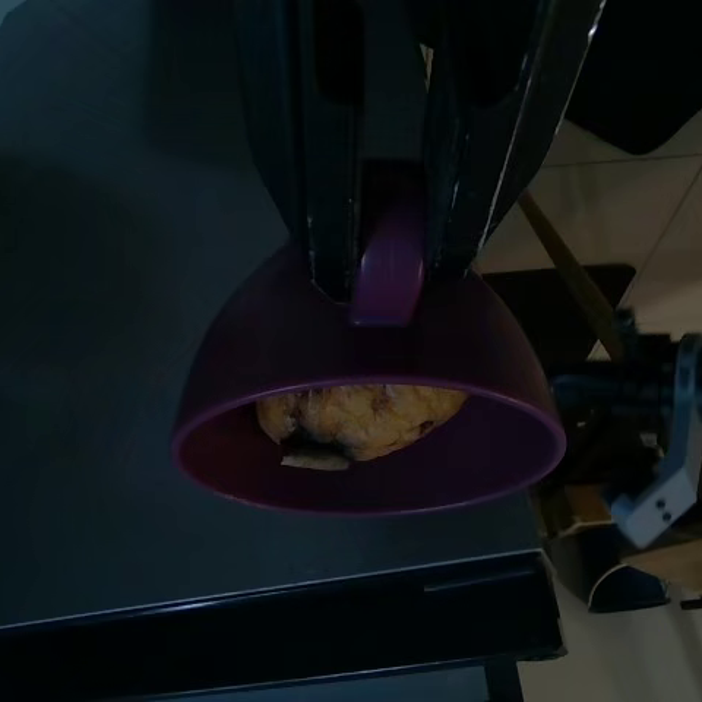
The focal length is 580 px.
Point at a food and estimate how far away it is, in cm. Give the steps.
Position in the image: (328, 427)
Endpoints: (270, 437), (459, 410)
Size in pixels = sqrt((459 - 270)^2 + (437 - 410)^2) = 191 px
Actual size: about 5.2 cm
Depth = focal length * actual size / size in pixels = 580 * 5.2 / 191 = 15.8 cm
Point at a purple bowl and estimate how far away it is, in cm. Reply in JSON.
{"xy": [429, 476], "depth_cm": 17.4}
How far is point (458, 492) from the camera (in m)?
0.168
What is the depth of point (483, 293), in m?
0.109
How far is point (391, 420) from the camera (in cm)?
15.1
